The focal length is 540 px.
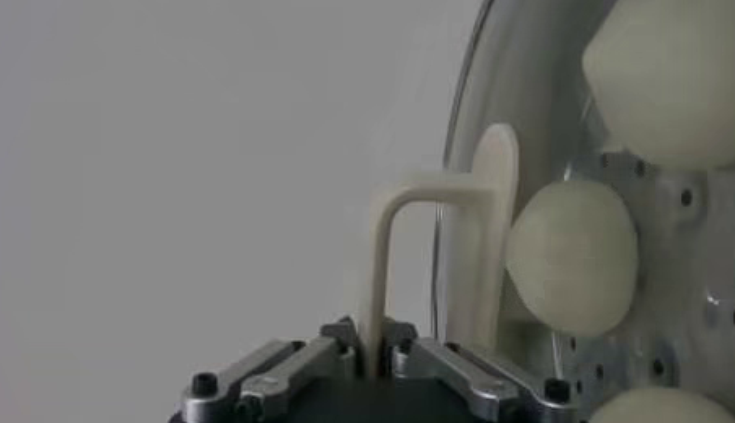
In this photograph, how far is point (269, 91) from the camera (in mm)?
468

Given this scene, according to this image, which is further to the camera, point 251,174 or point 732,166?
point 251,174

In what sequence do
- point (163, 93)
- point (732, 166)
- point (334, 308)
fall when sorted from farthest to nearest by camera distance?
point (334, 308) > point (163, 93) > point (732, 166)

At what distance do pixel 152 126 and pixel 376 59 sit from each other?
20.7 cm

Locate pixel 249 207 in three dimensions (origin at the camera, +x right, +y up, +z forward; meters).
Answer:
(-0.107, 0.004, 0.481)

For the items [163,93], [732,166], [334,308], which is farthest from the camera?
[334,308]

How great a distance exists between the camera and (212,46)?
456mm

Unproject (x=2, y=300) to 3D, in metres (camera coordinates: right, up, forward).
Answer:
(-0.326, -0.079, 0.463)

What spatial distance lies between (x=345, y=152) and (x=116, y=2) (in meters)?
0.234

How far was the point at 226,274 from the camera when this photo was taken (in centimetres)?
48.7

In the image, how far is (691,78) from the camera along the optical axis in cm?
19.6

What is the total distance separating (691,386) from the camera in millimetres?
220

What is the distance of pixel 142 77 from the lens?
45.1cm

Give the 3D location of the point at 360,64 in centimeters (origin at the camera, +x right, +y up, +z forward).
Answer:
(-0.7, 13.1, 47.4)

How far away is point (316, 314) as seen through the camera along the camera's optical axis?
0.503 m

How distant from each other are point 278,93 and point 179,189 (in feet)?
0.403

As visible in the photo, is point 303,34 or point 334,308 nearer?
point 303,34

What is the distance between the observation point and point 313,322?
1.652 feet

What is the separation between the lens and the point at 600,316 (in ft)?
0.741

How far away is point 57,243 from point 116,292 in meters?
0.067

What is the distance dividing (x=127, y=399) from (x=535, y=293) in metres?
0.415

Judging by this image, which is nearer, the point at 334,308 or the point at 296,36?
the point at 296,36

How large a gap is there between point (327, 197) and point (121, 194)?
184 millimetres
